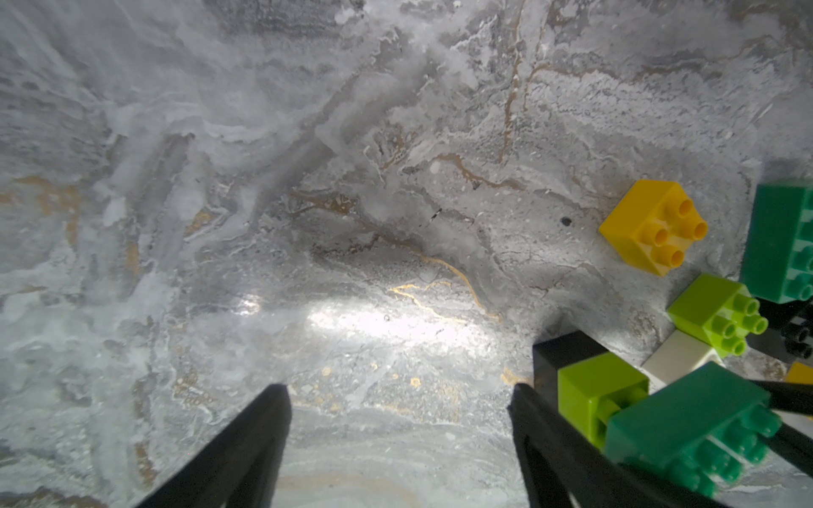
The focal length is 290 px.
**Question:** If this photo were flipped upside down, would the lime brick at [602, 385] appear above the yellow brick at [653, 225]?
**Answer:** Yes.

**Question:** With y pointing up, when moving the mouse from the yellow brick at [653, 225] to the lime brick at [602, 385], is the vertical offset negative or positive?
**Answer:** Negative.

